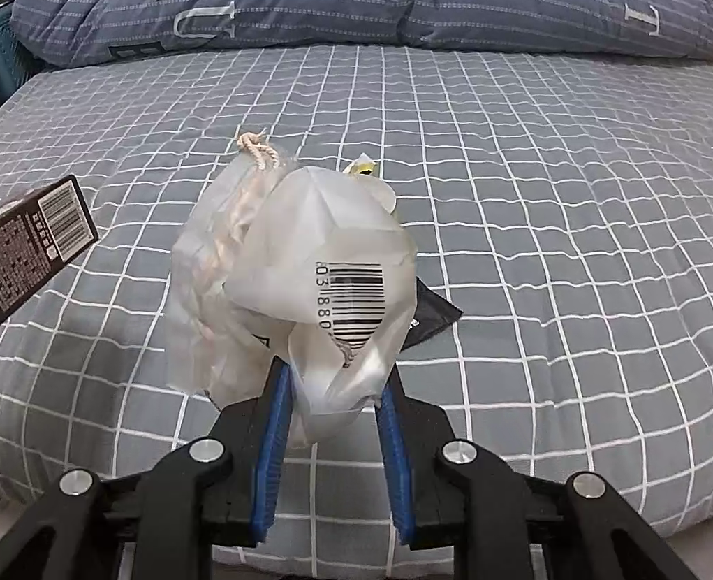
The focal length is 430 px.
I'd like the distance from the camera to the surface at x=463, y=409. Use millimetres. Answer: Approx. 276 millimetres.
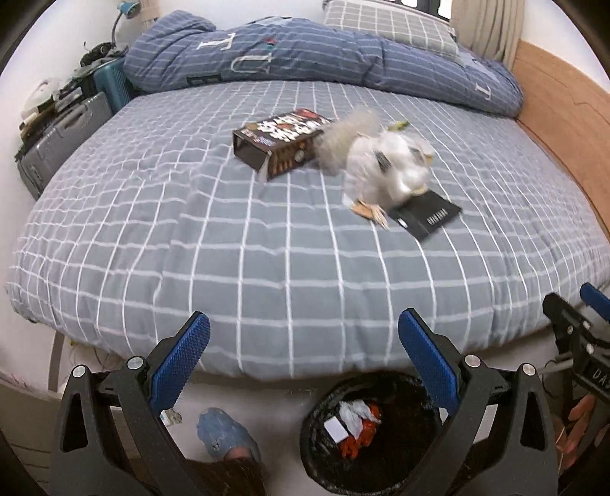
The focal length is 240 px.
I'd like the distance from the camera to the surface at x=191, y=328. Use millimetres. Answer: Approx. 92 millimetres.
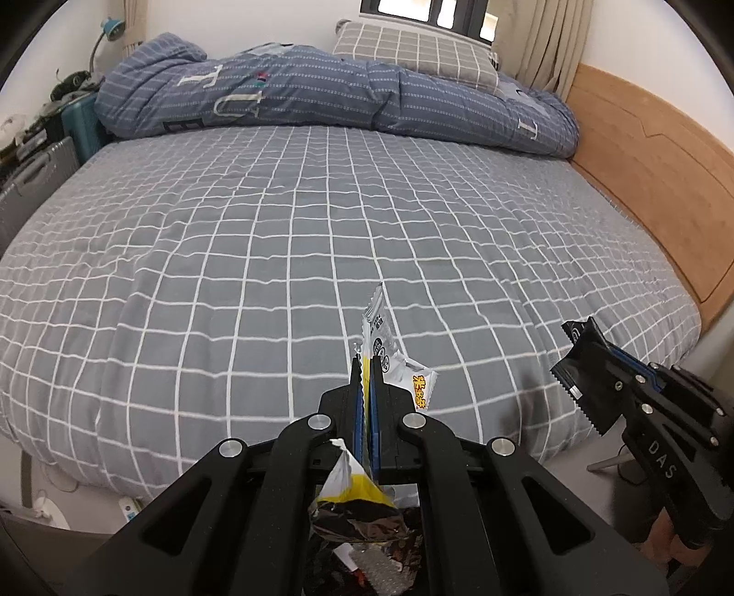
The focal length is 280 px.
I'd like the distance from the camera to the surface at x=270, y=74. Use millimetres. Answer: Approx. 568 millimetres.
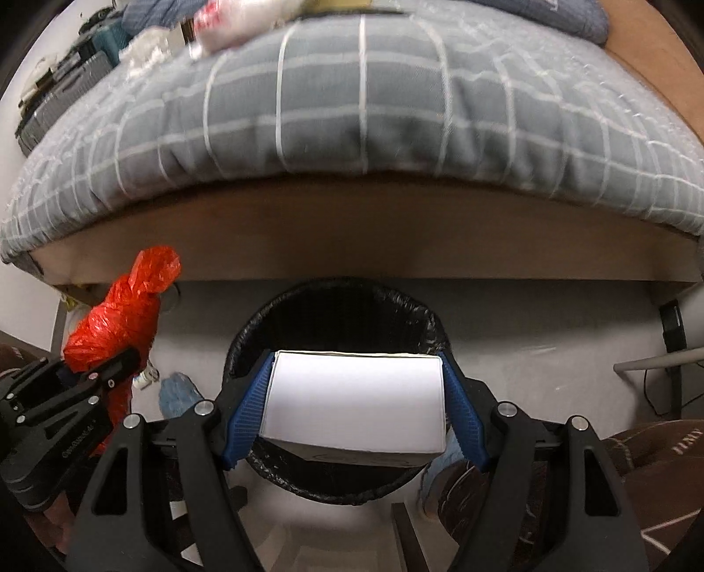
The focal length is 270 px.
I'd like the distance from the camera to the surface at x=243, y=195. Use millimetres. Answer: Approx. 200 millimetres.
